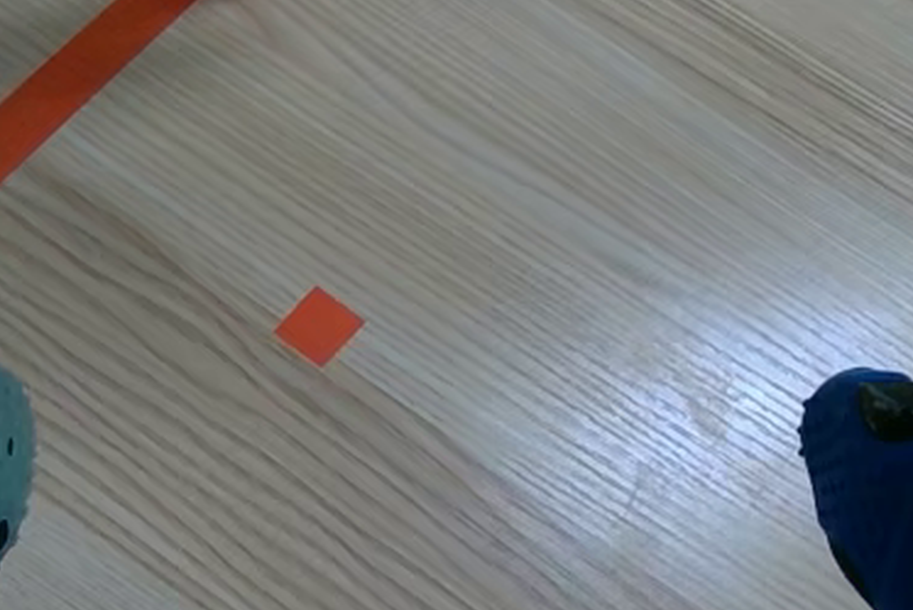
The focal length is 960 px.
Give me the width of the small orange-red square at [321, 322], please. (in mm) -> 19 millimeters
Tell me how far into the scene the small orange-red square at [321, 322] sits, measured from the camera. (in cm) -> 29.8 centimeters
